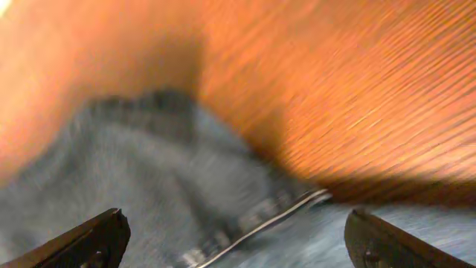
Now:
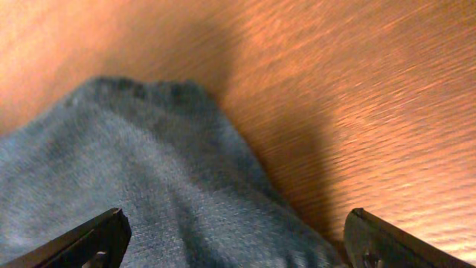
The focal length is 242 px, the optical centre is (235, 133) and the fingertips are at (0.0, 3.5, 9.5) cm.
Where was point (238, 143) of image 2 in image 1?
[219, 125]
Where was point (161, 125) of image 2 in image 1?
[151, 125]
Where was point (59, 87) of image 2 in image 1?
[60, 115]
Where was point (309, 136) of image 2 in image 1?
[274, 105]
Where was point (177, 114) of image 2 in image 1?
[164, 115]
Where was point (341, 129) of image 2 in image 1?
[297, 93]
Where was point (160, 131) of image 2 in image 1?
[153, 131]
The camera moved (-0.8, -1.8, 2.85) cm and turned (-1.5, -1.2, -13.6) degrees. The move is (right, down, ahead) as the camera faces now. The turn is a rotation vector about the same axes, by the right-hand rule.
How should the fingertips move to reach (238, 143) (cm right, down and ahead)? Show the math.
Same point in image 1: (219, 125)
Lens distortion: small
Corrected for the turn = (219, 125) rotated by (1.5, 1.2, 13.6) degrees = (227, 116)
Disparity in y = 116 - 143 = -27 px
Pixels from centre = 116 - 133 = -17 px
Depth = (focal length × move down - pixels from centre × move ahead) / disparity = (242 × (-1.8) - (-17) × 2.85) / (-27) = (-435.6 - (-48.45)) / (-27) = -387.15 / (-27) = 14.3 cm
Right of the camera = (x - centre x) × depth / focal length = (238 - 235) × 14.3 / 242 = 0.2 cm
Down from the camera = (y - centre y) × depth / focal length = (143 - 133) × 14.3 / 242 = 0.6 cm
From the fingertips = (right, down, depth) - fingertips = (0.2, 0.6, 14.3) - (0.0, 3.5, 9.5) = (0.2, -2.9, 4.8) cm
Between the fingers? no
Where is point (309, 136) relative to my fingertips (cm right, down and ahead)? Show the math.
Same point in image 1: (274, 105)
Lens distortion: small
Corrected for the turn = (274, 105) rotated by (1.5, 1.2, 13.6) degrees = (286, 109)
Disparity in y = 109 - 136 = -27 px
Pixels from centre = 109 - 133 = -24 px
Depth = (focal length × move down - pixels from centre × move ahead) / disparity = (242 × (-1.8) - (-24) × 2.85) / (-27) = (-435.6 - (-68.4)) / (-27) = -367.2 / (-27) = 13.6 cm
Right of the camera = (x - centre x) × depth / focal length = (309 - 235) × 13.6 / 242 = 4.2 cm
Down from the camera = (y - centre y) × depth / focal length = (136 - 133) × 13.6 / 242 = 0.2 cm
From the fingertips = (right, down, depth) - fingertips = (4.2, 0.2, 13.6) - (0.0, 3.5, 9.5) = (4.2, -3.3, 4.1) cm
Between the fingers? no
